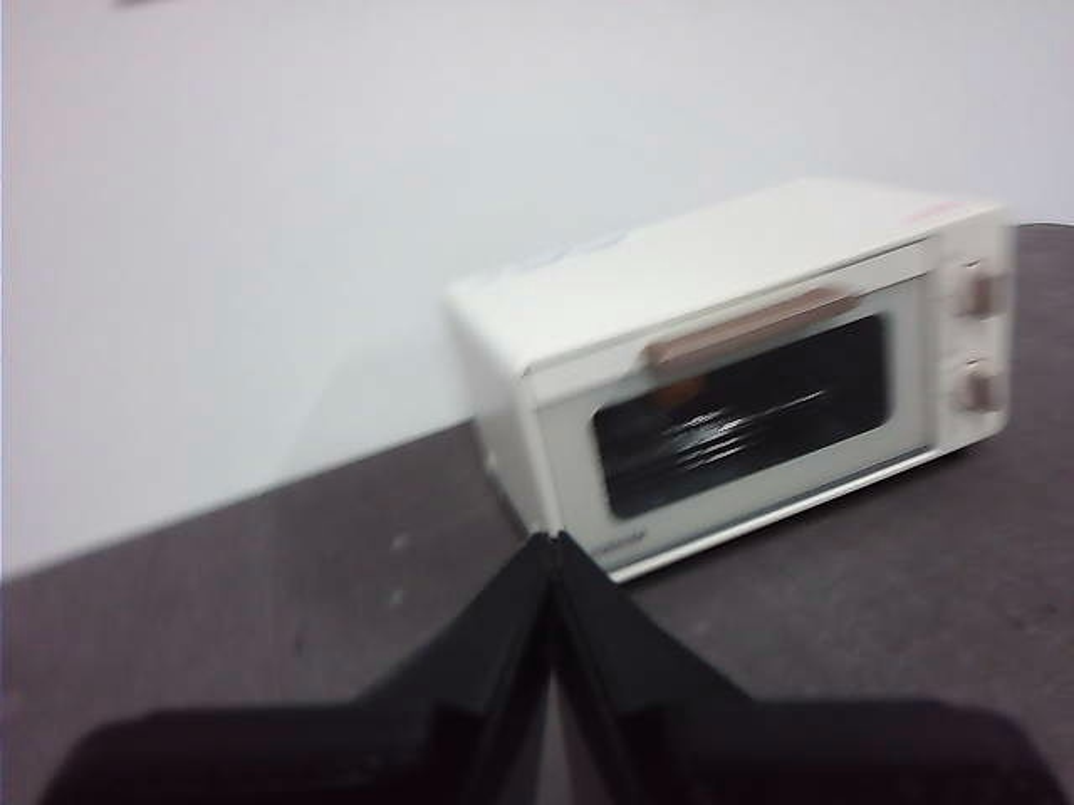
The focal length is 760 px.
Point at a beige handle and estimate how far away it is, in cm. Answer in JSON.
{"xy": [823, 302], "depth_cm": 47.3}
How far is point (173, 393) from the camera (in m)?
0.713
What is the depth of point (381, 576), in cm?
60.6
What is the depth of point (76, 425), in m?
0.690
